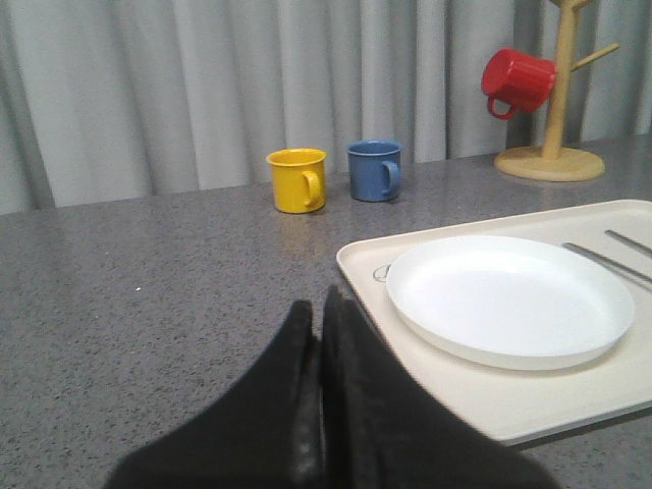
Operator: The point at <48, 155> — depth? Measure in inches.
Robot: 26.6 inches
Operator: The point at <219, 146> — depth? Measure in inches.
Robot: 28.9 inches
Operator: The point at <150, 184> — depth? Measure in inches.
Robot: 29.0 inches
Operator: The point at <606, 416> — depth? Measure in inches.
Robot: 11.5 inches
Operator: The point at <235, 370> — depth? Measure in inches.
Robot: 14.0 inches
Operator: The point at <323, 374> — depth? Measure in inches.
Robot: 4.1 inches
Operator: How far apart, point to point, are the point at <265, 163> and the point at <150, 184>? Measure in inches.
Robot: 6.8 inches
